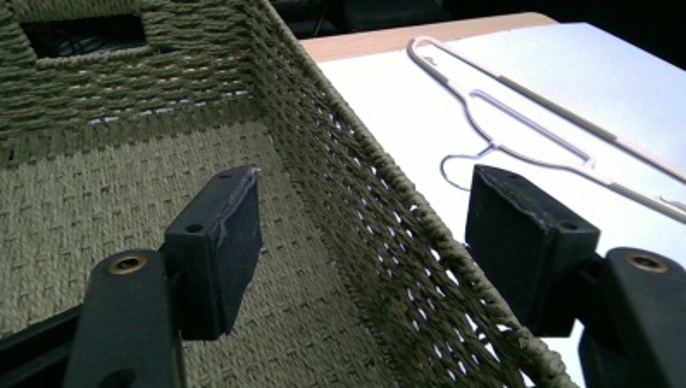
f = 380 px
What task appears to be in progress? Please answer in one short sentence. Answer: The gripper appears to be about to grasp, or to have just released, the side of a container.
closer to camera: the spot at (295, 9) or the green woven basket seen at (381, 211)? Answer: the green woven basket seen at (381, 211)
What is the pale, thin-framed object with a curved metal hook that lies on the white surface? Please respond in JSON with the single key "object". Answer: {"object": "clothes hanger"}
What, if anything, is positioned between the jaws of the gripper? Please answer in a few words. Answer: The side of a woven basket.
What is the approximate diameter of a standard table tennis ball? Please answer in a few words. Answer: About 40 millimetres.
